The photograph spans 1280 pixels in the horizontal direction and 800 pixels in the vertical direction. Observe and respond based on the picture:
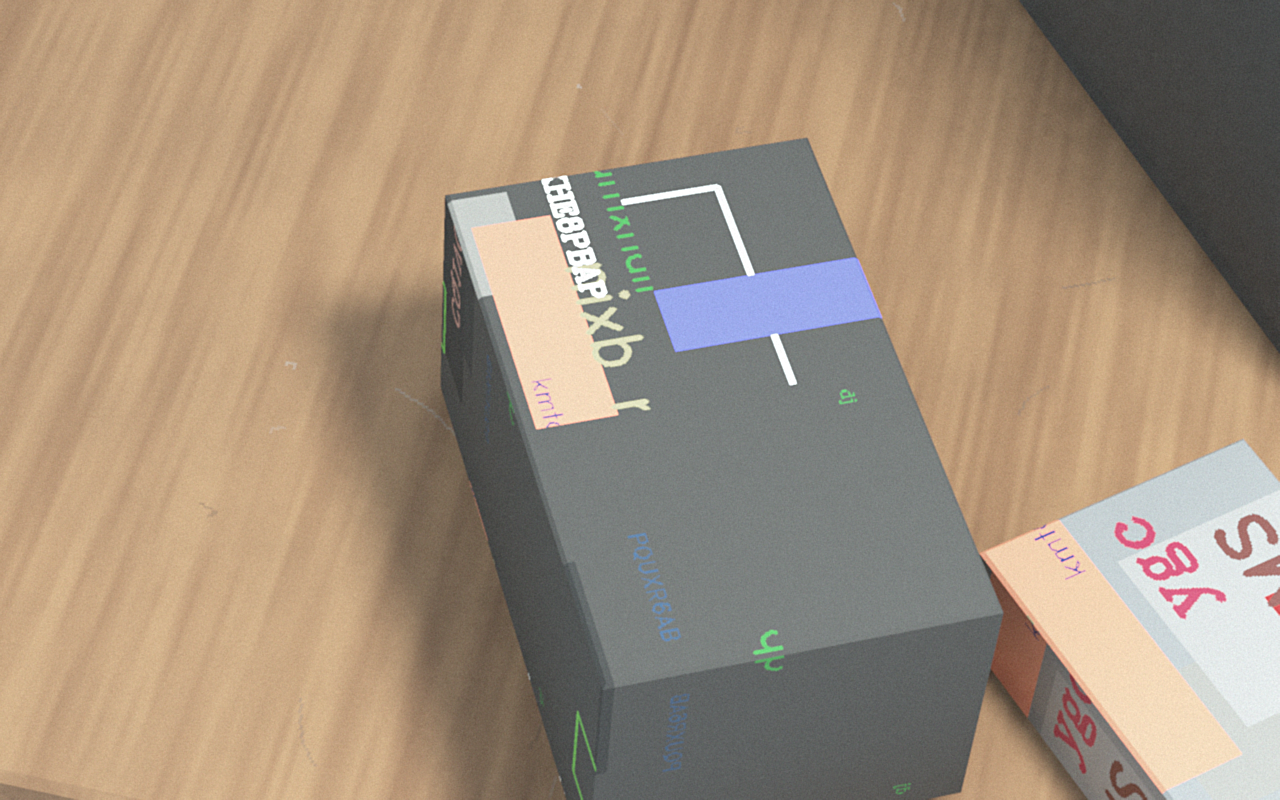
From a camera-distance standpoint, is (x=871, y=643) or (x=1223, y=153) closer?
(x=871, y=643)

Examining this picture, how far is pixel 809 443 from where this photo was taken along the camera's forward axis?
69.2 cm

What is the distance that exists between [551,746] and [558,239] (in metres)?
0.104

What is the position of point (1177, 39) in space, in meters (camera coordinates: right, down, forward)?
(0.120, -0.081, 0.786)

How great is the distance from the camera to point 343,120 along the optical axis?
829mm

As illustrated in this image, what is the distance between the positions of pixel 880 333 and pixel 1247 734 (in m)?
0.108

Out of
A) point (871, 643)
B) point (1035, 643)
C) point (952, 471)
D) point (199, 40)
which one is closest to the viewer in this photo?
point (871, 643)

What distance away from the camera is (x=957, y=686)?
2.248ft

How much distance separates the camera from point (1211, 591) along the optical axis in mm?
719

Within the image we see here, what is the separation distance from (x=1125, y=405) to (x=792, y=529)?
0.137m

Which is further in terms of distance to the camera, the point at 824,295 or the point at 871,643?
the point at 824,295

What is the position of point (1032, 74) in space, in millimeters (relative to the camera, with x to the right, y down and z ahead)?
(95, -79, 852)

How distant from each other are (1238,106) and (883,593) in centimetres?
16.6

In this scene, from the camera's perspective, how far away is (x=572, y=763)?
0.697 meters

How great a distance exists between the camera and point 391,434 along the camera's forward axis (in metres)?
0.769

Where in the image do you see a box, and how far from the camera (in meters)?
(710,487), 0.683 meters

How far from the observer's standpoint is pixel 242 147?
2.694ft

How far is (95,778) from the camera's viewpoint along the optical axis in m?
0.708
